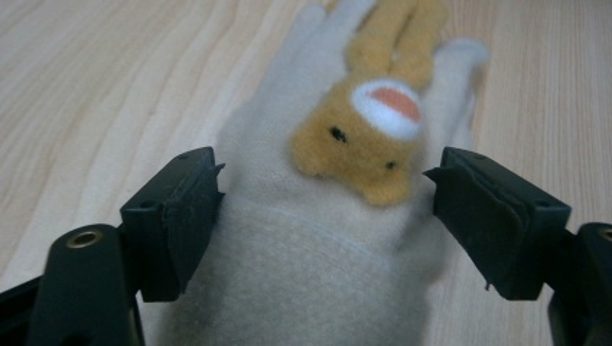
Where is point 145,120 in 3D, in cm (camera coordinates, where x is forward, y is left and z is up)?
(14.6, 7.5, 2.5)

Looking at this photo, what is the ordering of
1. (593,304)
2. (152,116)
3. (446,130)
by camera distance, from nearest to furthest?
(593,304) < (446,130) < (152,116)

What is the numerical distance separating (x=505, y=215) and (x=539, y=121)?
12.5 cm

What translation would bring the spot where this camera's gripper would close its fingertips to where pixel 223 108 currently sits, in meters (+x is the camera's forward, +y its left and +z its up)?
(0.044, 0.045, 0.027)

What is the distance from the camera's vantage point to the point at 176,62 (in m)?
0.163

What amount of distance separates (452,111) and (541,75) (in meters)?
0.108

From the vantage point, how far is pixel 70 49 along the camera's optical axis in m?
0.162

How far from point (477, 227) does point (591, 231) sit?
0.072 ft

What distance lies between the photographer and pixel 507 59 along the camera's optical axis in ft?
0.590

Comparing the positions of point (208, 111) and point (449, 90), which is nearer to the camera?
point (449, 90)

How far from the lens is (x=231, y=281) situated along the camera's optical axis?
8.2 cm

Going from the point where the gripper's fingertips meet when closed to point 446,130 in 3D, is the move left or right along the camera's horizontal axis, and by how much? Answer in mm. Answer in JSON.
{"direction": "right", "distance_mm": 43}

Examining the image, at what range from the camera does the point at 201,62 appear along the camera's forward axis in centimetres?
16.4

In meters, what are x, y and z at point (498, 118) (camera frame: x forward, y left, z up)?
(0.161, -0.100, 0.028)

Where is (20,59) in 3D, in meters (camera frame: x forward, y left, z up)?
(0.157, 0.144, 0.057)

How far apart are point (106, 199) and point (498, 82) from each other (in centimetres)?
20.3

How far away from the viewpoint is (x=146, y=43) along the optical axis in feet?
0.548

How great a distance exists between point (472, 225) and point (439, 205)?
0.051 ft

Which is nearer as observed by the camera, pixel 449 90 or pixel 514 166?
pixel 449 90

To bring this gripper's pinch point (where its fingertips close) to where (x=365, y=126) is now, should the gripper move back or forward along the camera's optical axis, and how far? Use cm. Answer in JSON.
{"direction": "back", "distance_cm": 2.5}

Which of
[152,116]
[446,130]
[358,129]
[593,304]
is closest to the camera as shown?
[593,304]

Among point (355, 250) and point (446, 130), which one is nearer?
point (355, 250)

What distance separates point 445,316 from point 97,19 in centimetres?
22.7

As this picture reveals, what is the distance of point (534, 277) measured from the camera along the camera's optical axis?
69 millimetres

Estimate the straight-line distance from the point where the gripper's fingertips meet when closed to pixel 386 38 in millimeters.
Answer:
62

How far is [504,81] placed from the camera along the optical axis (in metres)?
0.173

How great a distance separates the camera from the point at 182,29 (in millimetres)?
174
